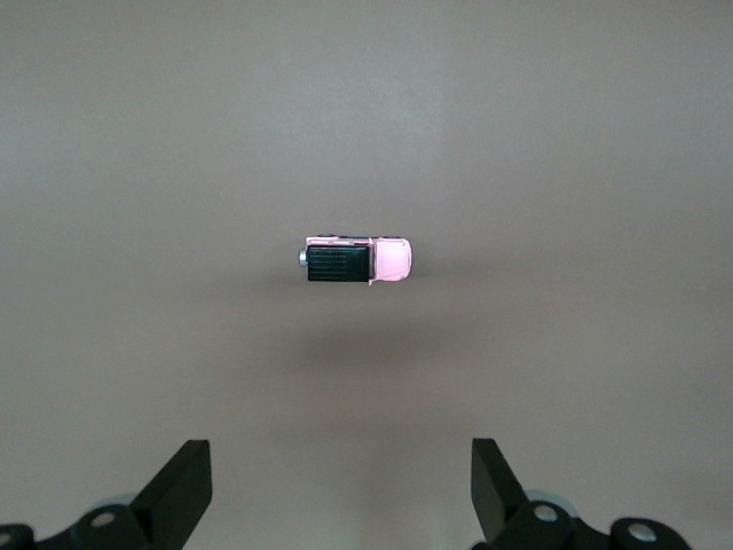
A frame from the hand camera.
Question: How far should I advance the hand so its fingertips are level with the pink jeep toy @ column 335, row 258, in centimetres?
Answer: 34.0

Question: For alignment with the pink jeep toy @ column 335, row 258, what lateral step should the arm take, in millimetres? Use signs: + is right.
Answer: -30

